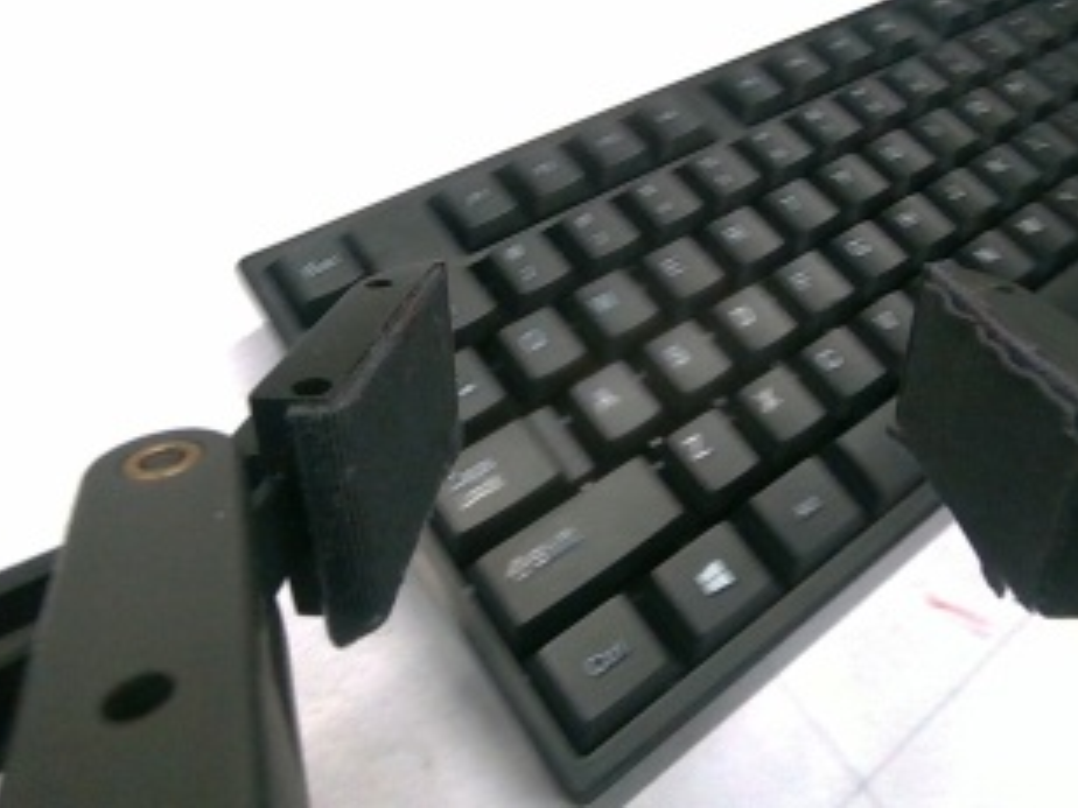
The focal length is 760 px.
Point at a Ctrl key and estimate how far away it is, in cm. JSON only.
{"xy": [600, 669], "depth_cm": 12.4}
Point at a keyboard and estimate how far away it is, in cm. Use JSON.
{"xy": [1055, 127], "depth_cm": 22.1}
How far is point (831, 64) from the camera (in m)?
0.222
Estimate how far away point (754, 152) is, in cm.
19.6
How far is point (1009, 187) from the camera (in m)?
0.200
